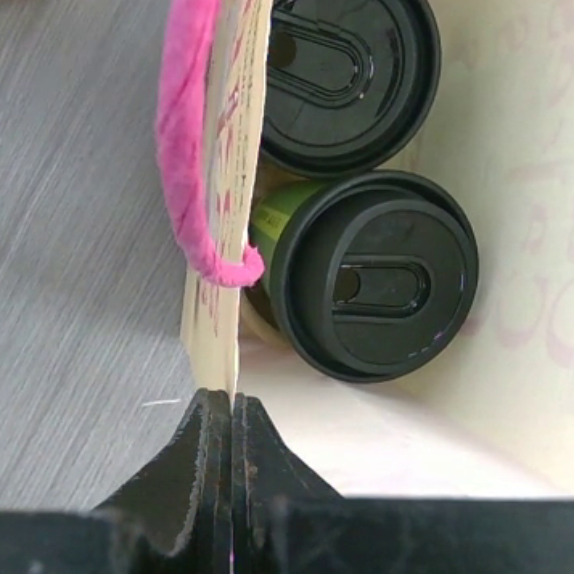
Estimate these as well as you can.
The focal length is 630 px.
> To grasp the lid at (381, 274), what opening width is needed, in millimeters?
Approximately 74 mm.
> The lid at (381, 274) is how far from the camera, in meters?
Approximately 0.243 m.
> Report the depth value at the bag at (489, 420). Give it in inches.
Approximately 9.2 in.
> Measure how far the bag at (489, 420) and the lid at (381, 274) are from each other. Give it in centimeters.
Approximately 6.8 cm.
